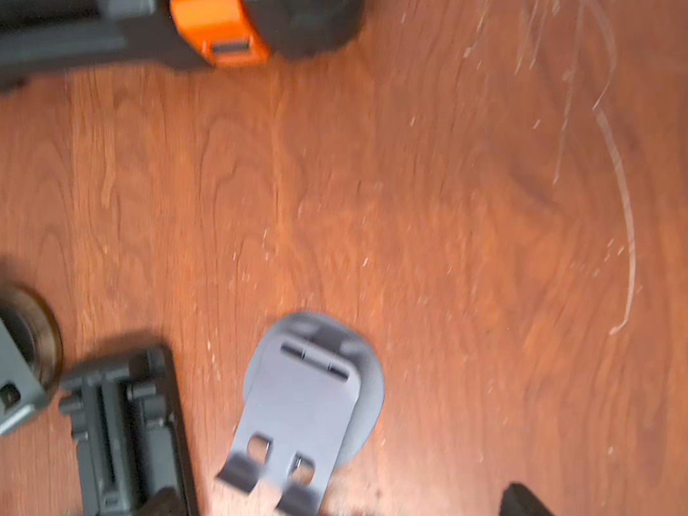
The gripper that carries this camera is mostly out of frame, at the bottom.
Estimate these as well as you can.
> Is the black stand seen at (127,442) leftwards compared to the claw?
Yes.
> What's the depth of the black stand seen at (127,442) in this frame in mm?
259 millimetres.
